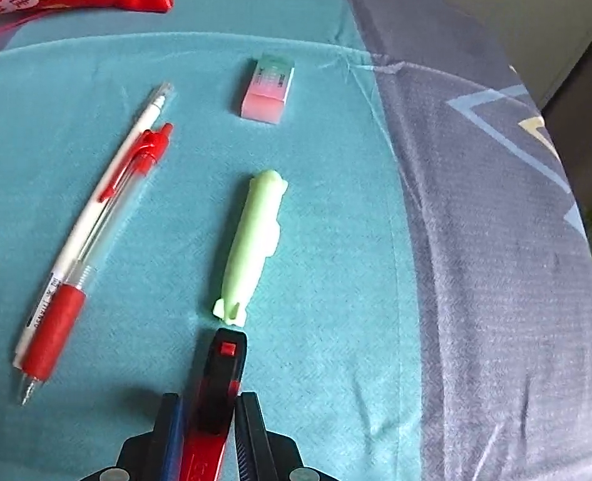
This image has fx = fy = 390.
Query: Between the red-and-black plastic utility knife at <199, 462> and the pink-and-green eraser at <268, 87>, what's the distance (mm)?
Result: 170 mm
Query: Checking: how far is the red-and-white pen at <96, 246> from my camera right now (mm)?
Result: 136 mm
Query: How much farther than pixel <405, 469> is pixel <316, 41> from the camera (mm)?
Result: 107 mm
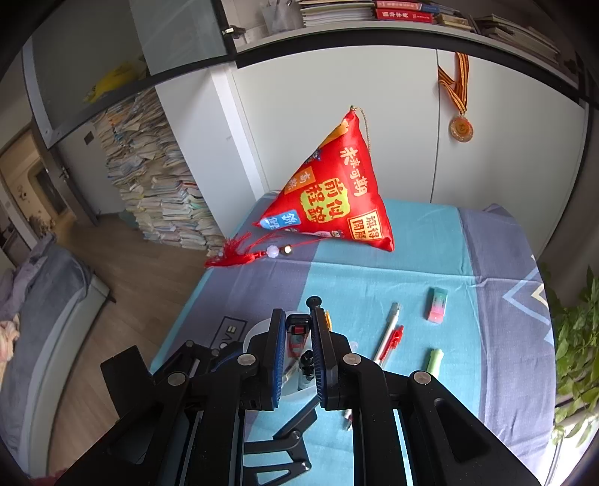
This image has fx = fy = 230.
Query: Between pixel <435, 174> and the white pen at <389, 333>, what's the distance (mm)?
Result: 484 mm
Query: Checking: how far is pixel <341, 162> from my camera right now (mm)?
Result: 276 mm
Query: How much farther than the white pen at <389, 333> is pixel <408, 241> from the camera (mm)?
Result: 91 mm
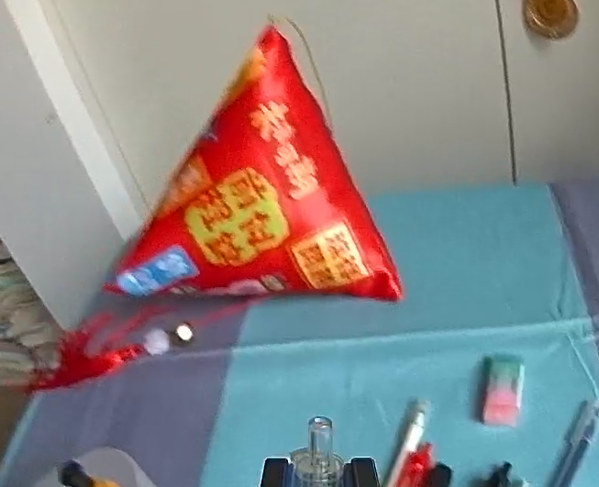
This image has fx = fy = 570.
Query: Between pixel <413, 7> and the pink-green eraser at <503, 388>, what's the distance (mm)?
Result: 443 mm
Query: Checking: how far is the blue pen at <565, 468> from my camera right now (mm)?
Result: 261 mm
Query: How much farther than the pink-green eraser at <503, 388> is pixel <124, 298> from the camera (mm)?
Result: 187 mm
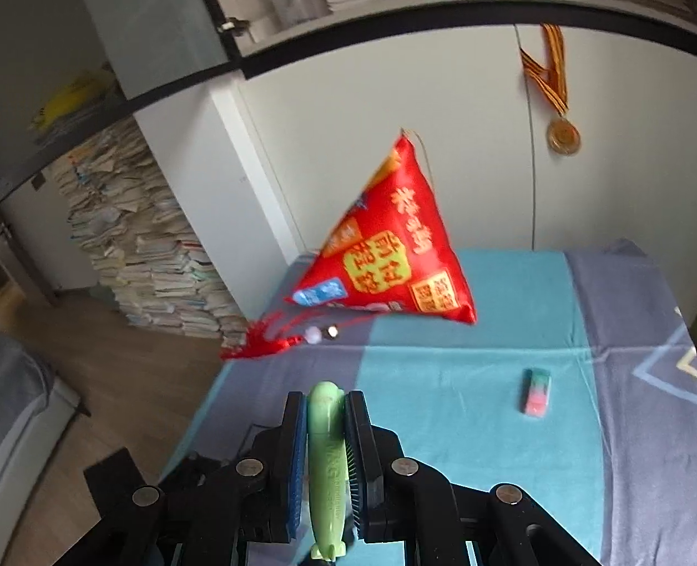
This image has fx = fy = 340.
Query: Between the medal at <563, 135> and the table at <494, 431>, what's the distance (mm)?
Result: 487 mm
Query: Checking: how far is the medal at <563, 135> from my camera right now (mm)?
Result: 455 mm
